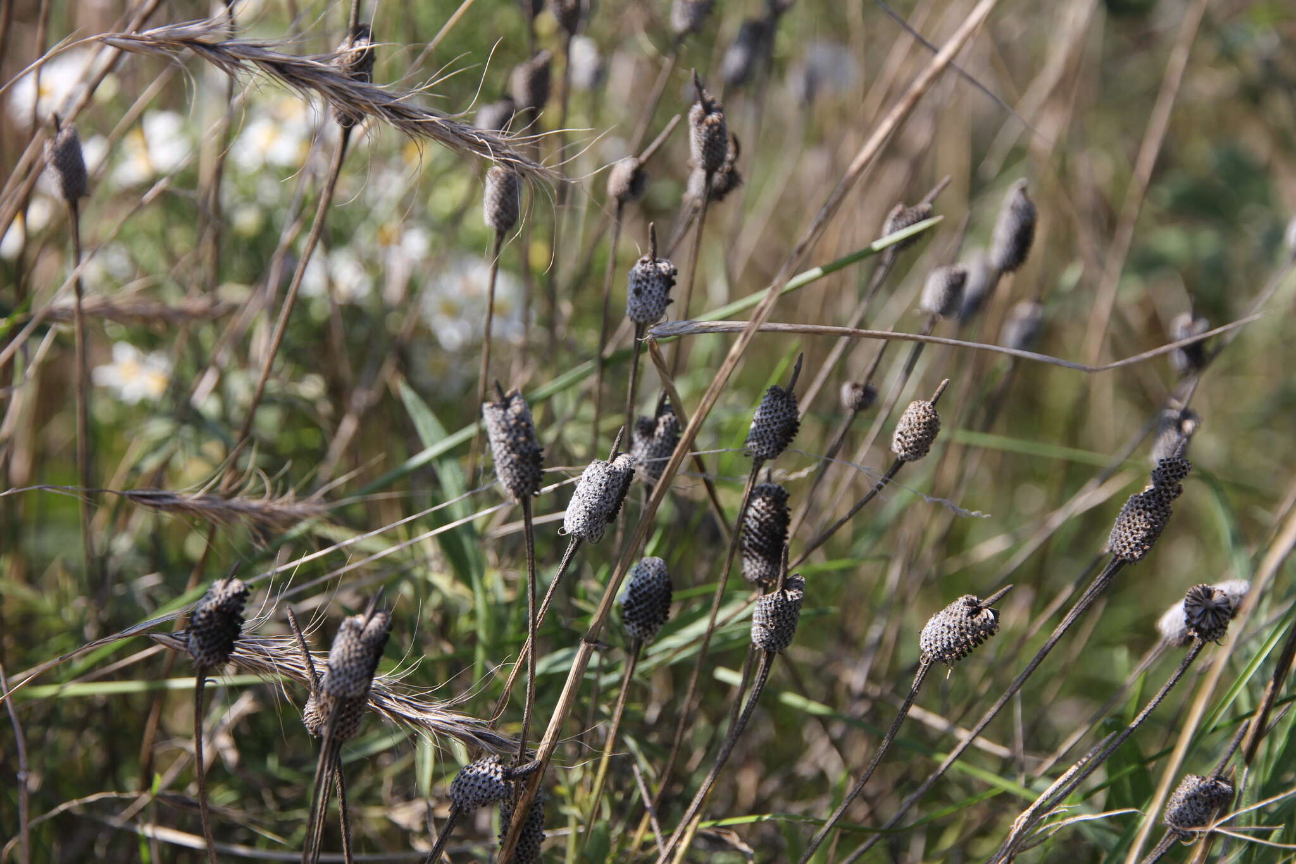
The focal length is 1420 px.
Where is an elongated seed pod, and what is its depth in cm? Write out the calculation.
Location: (217, 623)
Opposite edges: (200, 667), (233, 578)
Span in the image = sqrt((233 - 200)^2 + (667 - 578)^2) = 95 px
True span ≈ 1.8 cm
Depth = focal length * true span / span in the image = 1420 * 1.8 / 95 = 26.9 cm
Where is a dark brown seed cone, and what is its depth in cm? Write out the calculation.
Location: (515, 444)
Opposite edges: (504, 394), (526, 497)
Span in the image = sqrt((526 - 504)^2 + (497 - 394)^2) = 105 px
True span ≈ 2.1 cm
Depth = focal length * true span / span in the image = 1420 * 2.1 / 105 = 28.4 cm
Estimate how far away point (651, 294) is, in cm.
30.7
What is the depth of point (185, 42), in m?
0.323
